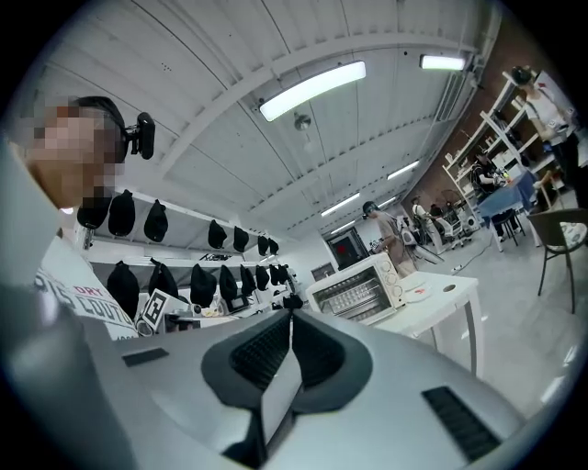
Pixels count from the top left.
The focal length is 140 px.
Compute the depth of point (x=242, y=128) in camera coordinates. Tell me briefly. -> From the lens, point (x=242, y=128) is about 1.37 m away.
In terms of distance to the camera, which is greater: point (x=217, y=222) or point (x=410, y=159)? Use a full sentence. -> In terms of distance to the camera, between point (x=217, y=222) and point (x=410, y=159) the larger belongs to point (x=410, y=159).
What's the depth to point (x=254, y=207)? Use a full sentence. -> The estimated depth of point (x=254, y=207) from the camera is 2.91 m.
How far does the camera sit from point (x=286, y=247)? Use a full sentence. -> Seen from the camera, point (x=286, y=247) lies at a depth of 5.40 m.
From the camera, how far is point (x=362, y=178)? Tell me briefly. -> Looking through the camera, point (x=362, y=178) is about 3.62 m away.
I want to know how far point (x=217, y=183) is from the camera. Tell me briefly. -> The distance between the lens and point (x=217, y=183) is 1.95 m.
